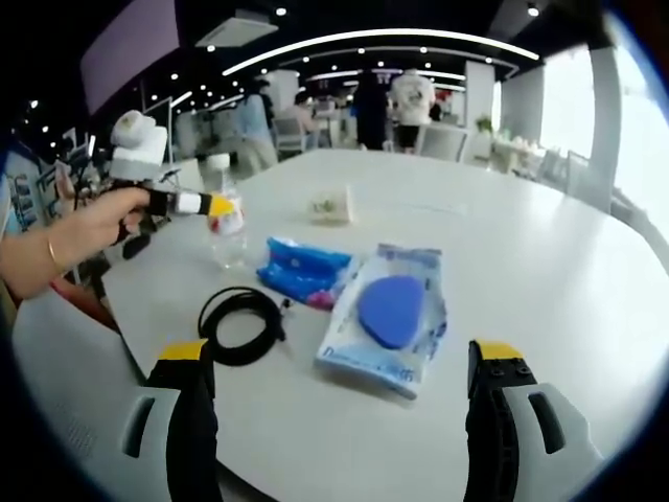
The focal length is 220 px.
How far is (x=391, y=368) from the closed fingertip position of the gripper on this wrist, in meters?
0.086

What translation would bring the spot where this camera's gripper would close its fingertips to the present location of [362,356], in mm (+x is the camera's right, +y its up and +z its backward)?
(11, -51, -70)

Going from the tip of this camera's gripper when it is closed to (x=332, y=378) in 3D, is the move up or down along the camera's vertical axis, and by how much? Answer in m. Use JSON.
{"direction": "down", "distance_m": 0.073}

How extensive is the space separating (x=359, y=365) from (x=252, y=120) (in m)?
2.959

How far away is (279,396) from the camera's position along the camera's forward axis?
0.563 ft

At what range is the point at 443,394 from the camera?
0.161 m

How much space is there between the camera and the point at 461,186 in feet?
2.005

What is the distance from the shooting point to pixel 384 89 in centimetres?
216.3

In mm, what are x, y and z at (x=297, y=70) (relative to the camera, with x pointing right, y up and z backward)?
(-1088, 4603, -4377)

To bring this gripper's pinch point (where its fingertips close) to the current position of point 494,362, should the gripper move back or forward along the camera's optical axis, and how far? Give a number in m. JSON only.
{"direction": "back", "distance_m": 0.058}

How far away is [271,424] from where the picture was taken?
14.6cm

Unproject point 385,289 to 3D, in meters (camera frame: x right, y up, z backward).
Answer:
(0.057, -0.052, -0.268)

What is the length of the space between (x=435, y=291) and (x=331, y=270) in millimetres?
139

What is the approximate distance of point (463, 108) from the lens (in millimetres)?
4070

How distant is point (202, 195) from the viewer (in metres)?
0.225

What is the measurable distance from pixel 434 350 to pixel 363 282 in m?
0.125

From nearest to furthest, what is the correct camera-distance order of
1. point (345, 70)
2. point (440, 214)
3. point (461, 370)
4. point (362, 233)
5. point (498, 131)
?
point (461, 370) < point (362, 233) < point (440, 214) < point (498, 131) < point (345, 70)

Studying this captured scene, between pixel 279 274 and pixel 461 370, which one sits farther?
pixel 279 274

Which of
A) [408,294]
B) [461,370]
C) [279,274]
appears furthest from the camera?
[279,274]

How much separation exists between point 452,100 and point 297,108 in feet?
13.521

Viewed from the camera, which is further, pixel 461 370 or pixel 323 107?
pixel 323 107

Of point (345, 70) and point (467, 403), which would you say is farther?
point (345, 70)

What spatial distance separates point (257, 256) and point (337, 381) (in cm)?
24.7

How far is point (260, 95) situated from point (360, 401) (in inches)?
123.01

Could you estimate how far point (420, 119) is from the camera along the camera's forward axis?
2191mm

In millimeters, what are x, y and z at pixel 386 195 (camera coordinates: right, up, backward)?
(121, 133, -551)

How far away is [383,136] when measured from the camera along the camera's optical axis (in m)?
2.346
